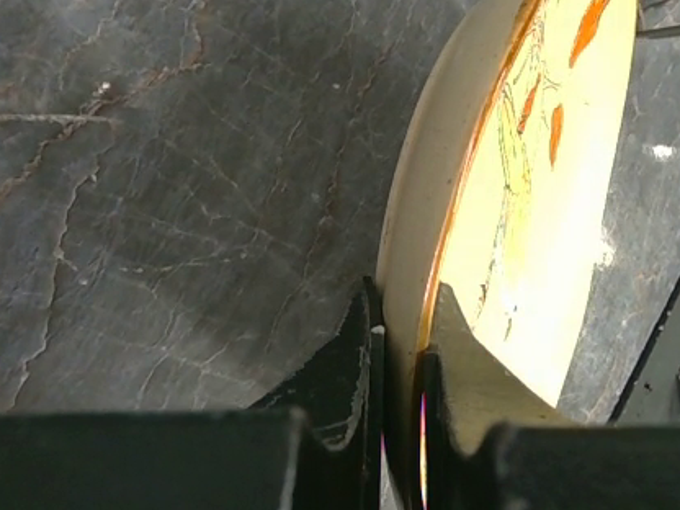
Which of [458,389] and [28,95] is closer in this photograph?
[458,389]

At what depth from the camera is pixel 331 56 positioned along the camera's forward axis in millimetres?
221

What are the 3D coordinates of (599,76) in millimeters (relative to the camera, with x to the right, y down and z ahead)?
(97, -67, 226)

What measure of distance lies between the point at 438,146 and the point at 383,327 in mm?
33

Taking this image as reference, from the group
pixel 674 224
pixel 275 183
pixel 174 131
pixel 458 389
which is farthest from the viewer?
pixel 674 224

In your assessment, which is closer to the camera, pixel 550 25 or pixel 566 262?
pixel 550 25

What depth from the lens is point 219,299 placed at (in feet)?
0.68

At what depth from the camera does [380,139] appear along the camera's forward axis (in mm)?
238

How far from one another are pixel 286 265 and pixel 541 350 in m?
0.11

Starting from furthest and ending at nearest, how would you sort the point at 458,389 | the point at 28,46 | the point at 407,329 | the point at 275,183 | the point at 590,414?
the point at 590,414 > the point at 275,183 > the point at 28,46 > the point at 407,329 > the point at 458,389

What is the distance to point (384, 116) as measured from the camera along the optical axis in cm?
23.8

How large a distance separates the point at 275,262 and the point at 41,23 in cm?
9.6

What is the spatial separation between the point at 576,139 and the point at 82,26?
0.17 meters

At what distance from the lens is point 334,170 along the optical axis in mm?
227

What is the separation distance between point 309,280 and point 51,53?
10.4 cm

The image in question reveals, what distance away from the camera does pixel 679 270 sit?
0.39 meters

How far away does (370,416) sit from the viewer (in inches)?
2.99

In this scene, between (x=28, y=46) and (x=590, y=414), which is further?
(x=590, y=414)

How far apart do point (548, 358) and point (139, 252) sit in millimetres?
156

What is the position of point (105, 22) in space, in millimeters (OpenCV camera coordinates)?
(-64, -64, 178)

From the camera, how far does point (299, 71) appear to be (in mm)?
215

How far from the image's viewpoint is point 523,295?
235 mm

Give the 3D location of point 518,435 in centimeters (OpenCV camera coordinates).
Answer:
(0.9, 0.9, 3.3)
